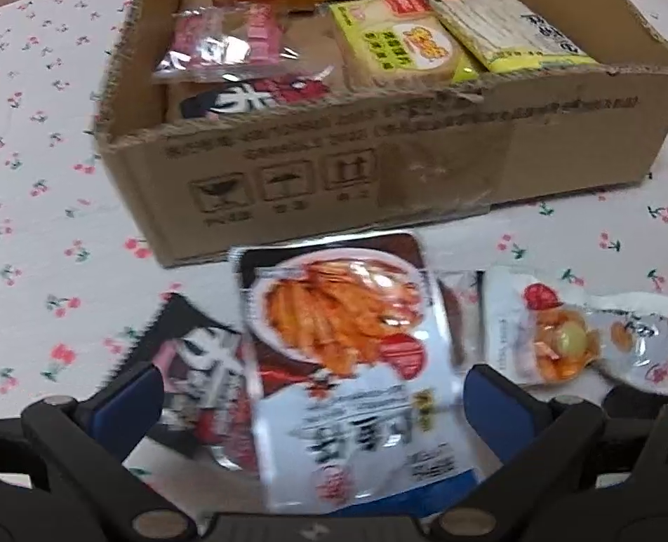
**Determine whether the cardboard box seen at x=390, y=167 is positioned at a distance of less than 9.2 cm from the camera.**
no

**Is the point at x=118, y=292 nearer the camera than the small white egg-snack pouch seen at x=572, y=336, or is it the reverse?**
the small white egg-snack pouch seen at x=572, y=336

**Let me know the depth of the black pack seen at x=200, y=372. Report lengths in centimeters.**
roughly 17.9 cm

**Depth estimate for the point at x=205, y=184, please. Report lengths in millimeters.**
roughly 183 mm

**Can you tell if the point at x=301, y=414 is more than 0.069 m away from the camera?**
yes

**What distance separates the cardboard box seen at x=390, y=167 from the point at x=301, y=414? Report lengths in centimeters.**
roughly 9.7 cm

